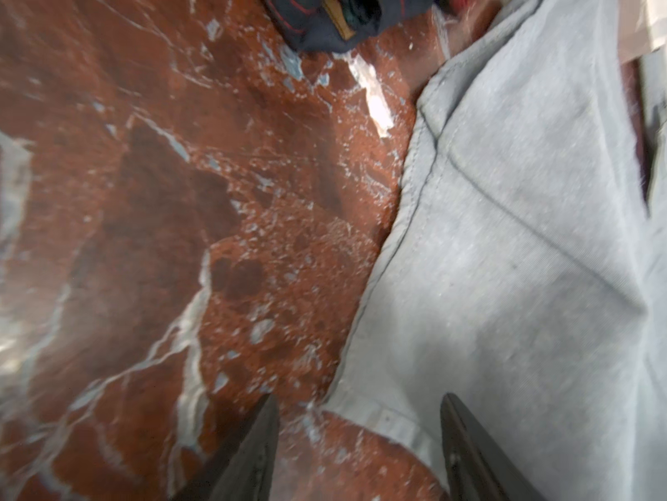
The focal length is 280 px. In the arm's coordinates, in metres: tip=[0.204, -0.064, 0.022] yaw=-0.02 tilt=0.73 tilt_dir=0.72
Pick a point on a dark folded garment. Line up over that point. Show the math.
Dark folded garment: pixel (327, 21)
Where the gripper would land: (328, 388)
Error right in the picture ≈ -0.005 m
Error up in the picture ≈ 0.125 m
Picture right, in the arm's axes = (cos(yaw), sin(yaw)) = (cos(-0.02), sin(-0.02)) = (1.000, -0.020)
Picture up, in the arm's axes = (-sin(yaw), cos(yaw)) = (0.020, 1.000)
Move = error right * picture right + error up * picture up = -0.005 * (1.000, -0.020) + 0.125 * (0.020, 1.000) = (-0.003, 0.125) m
New position = tip + move = (0.204, -0.064) + (-0.003, 0.125) = (0.201, 0.061) m
Distance to move = sqrt((-0.003)^2 + 0.125^2) = 0.125 m
Lined up before moving (within 0.02 m)? 0.125 >= 0.02, so no
